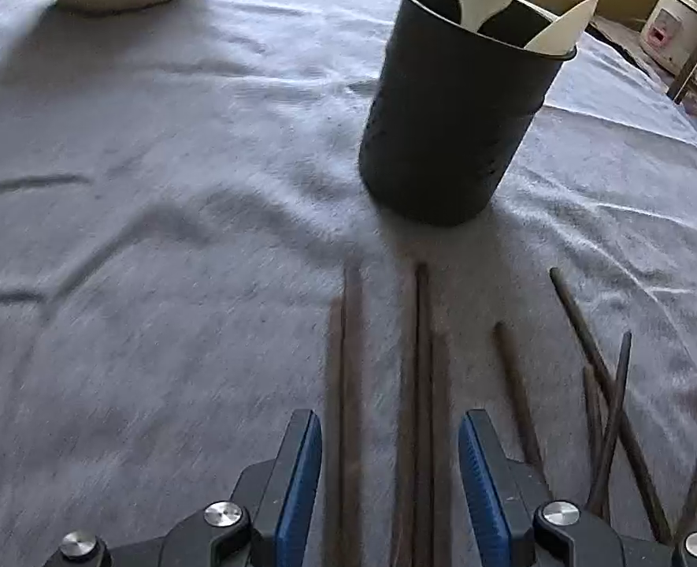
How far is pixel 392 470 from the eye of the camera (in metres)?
0.159

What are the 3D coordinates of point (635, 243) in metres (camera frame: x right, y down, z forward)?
(0.178, -0.027, 0.264)

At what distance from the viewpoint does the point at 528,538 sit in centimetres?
6.8

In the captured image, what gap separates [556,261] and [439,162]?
0.087m

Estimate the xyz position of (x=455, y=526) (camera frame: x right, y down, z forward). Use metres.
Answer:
(0.036, 0.084, 0.150)

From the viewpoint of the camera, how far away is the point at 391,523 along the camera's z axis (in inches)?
5.80

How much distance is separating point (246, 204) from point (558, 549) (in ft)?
0.631

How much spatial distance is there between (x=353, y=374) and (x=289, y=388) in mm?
25

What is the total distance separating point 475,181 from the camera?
0.217 metres

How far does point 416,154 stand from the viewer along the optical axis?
0.209 meters

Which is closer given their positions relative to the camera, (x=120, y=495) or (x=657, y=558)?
(x=657, y=558)

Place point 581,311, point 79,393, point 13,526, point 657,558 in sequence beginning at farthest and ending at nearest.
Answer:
1. point 581,311
2. point 79,393
3. point 13,526
4. point 657,558

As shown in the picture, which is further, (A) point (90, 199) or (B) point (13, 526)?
(A) point (90, 199)

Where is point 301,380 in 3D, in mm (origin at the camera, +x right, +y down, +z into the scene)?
(-17, 35, 174)

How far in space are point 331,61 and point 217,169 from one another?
0.142m

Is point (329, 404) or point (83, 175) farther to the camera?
point (83, 175)

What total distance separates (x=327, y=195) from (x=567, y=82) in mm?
305

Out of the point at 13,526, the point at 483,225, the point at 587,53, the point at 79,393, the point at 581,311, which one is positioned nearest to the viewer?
the point at 13,526

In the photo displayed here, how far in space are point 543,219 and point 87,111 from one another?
10.72 inches

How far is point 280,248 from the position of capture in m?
0.208

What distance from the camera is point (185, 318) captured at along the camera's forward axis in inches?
7.07

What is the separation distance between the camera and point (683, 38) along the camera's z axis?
0.837 m

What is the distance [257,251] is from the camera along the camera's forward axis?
205 mm
